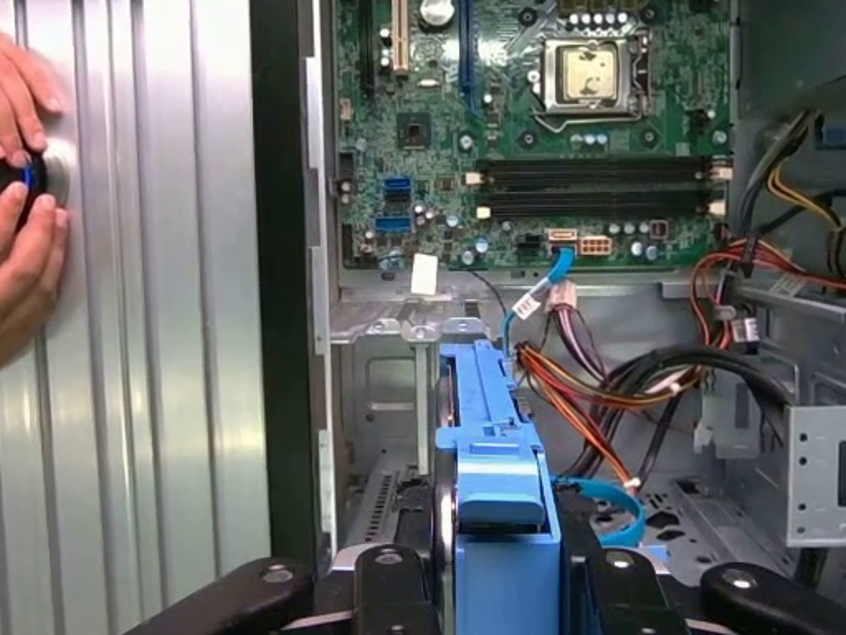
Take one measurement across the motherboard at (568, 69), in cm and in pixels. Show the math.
Real span ≈ 24.6 cm
Endpoints: (334, 69), (729, 69)
Span in the image = 729 - 334 = 395 px
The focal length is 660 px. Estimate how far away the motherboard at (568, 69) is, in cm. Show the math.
Distance from the camera = focal length × real span / span in the image = 660 × 24.6 / 395 = 41.1 cm
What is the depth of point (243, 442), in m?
0.446
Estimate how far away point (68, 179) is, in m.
0.438
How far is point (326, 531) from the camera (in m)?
0.275
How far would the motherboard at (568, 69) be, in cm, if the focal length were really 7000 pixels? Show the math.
Distance from the camera = focal length × real span / span in the image = 7000 × 24.6 / 395 = 435.9 cm
